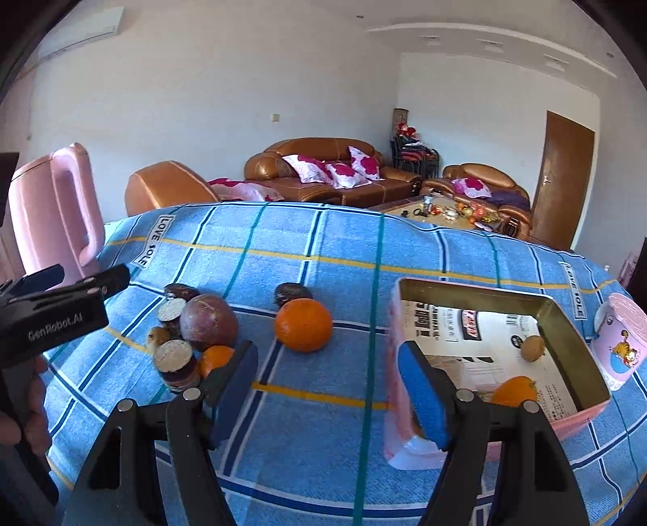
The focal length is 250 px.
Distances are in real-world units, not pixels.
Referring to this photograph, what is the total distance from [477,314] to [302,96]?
3006 mm

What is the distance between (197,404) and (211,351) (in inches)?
3.92

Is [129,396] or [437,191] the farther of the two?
[437,191]

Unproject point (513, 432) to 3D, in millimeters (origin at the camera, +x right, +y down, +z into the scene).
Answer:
(64, 52, 54)

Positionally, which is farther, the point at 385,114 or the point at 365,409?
the point at 385,114

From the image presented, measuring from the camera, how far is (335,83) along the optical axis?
8.189 feet

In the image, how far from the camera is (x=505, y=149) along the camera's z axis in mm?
2678

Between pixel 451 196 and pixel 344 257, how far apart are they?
3.04 meters

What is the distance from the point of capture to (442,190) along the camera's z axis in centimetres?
282.3

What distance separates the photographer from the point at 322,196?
1.93 meters

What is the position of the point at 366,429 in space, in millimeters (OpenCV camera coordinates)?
(27, 100, 143)

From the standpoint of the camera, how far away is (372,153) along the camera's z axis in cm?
310.0

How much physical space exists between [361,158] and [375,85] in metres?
1.58

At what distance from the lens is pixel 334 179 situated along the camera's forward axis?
224.6cm

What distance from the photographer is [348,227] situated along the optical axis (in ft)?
0.97

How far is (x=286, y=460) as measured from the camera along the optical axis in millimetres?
119

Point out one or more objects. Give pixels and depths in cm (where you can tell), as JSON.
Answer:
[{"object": "pink tin box", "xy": [473, 291], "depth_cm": 21.4}, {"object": "smaller orange", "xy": [214, 359], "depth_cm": 15.1}, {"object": "large orange", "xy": [303, 325], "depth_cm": 18.7}, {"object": "small tan fruit", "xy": [159, 336], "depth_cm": 17.1}, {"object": "pink cartoon cup", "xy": [621, 340]}, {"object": "blue checked cloth", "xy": [324, 251], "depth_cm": 28.2}]

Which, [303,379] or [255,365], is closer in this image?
[255,365]
